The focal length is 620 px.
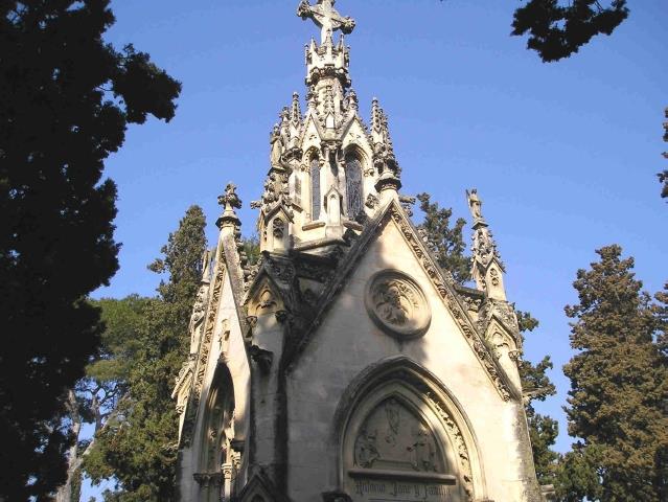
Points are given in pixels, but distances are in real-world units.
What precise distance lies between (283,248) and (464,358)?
479 cm

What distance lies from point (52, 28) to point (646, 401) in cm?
2597

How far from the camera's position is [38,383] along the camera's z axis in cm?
869

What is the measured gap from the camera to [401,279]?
14.1 metres

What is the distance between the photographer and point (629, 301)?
101 ft

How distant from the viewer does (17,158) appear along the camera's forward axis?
8969 millimetres

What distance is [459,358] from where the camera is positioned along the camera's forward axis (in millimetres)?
13781

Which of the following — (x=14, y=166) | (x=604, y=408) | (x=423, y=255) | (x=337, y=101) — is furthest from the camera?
(x=604, y=408)

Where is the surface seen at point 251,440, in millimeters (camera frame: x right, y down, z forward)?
(-1437, 3302, 10859)

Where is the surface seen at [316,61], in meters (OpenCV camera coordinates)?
(-0.63, -6.72, 22.09)

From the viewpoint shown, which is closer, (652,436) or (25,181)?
(25,181)

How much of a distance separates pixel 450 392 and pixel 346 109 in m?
11.2

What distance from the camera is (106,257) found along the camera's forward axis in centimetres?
985

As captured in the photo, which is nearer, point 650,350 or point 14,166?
point 14,166

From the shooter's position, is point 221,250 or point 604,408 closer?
point 221,250

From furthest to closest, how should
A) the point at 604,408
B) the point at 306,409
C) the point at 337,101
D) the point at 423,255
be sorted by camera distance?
the point at 604,408 → the point at 337,101 → the point at 423,255 → the point at 306,409

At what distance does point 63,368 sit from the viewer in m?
9.16

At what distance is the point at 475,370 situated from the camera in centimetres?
1383

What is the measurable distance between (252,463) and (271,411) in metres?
0.92

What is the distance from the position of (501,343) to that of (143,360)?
14665mm

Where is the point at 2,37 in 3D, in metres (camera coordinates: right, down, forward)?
(-4.80, -3.10, 9.04)

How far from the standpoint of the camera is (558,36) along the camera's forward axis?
8.43m

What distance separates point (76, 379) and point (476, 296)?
9.30m
